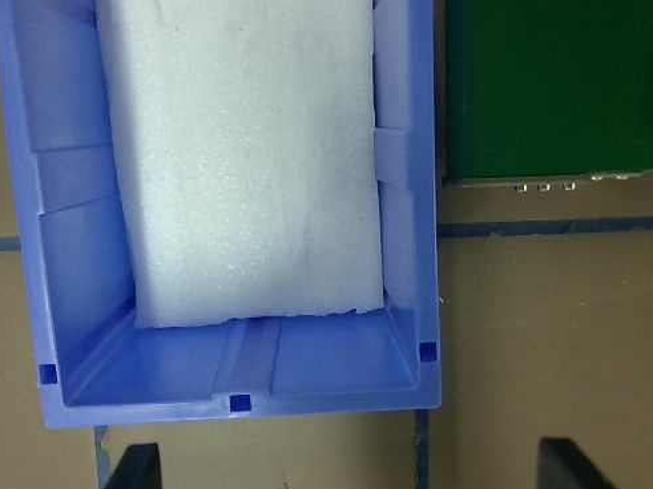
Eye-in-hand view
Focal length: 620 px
1. Nearer to camera: the spot at pixel x=200, y=358, or the spot at pixel x=391, y=456?
the spot at pixel x=200, y=358
2. The spot at pixel x=637, y=124 is less than 20 cm from camera, true?
no
3. How far off is the spot at pixel x=112, y=306 from whoever took this picture? Round it.
39 cm
4. Quick check: how far is the spot at pixel x=637, y=124 from the spot at pixel x=65, y=354? Round it.
35 cm
5. camera to the spot at pixel x=350, y=428 distance pls
Round it.
47 cm
6. distance from camera to the spot at pixel x=640, y=273? Round it.
45 cm
